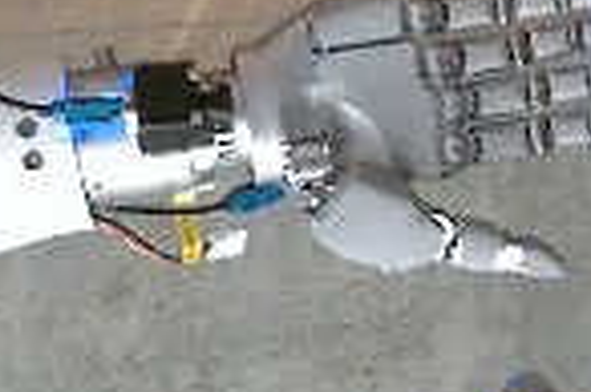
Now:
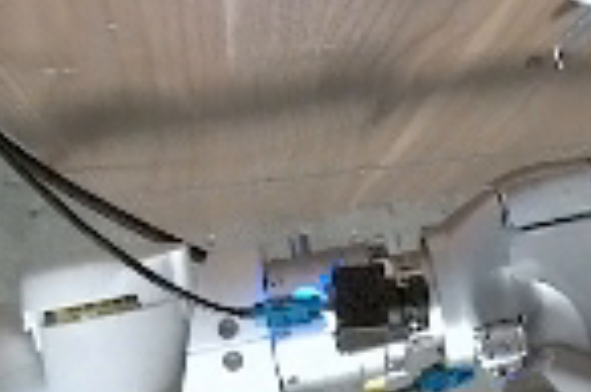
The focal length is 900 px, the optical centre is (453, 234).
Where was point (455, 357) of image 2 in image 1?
[264, 175]
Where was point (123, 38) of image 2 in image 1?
out of view
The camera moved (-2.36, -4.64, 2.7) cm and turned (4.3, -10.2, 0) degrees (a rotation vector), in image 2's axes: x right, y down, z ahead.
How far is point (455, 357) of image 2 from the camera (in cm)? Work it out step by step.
Same point in image 1: (264, 175)
Lens distortion: small, but non-square pixels can throw off triangulation
Estimated depth ≈ 43.8 cm
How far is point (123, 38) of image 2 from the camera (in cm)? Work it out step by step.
Same point in image 1: out of view, so can't triangulate
Estimated depth ≈ 32.4 cm
